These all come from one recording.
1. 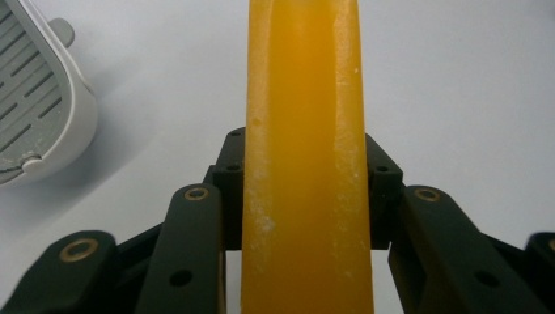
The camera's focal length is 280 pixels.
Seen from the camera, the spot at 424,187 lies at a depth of 8 centimetres.
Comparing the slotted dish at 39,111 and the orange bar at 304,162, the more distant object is the slotted dish.
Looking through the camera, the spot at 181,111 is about 21 centimetres away.
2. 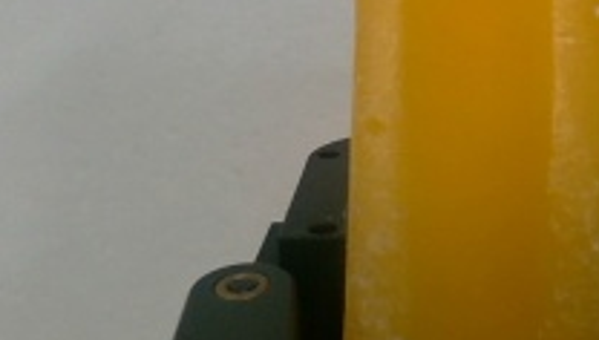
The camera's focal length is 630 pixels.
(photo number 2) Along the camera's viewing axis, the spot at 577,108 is 7 centimetres out.
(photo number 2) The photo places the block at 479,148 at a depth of 7 centimetres.
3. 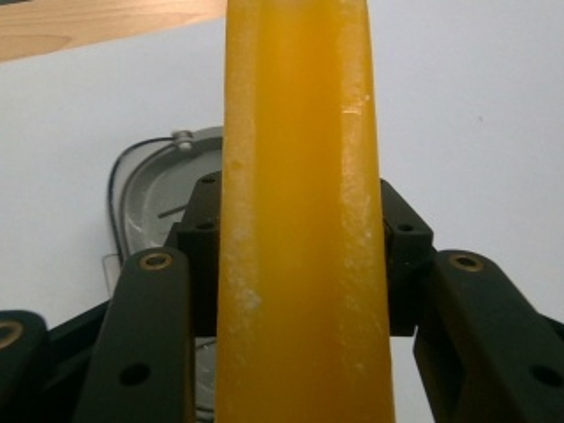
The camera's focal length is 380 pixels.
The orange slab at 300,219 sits 7 centimetres from the camera.
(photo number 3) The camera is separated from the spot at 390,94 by 27 centimetres.
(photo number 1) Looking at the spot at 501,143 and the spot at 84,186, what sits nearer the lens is the spot at 84,186.
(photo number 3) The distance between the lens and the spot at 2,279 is 18 centimetres.
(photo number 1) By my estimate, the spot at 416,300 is 7 centimetres from the camera.
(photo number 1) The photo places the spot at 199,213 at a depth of 7 centimetres.
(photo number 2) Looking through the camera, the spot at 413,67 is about 8 centimetres away.
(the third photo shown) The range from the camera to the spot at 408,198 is 25 centimetres.
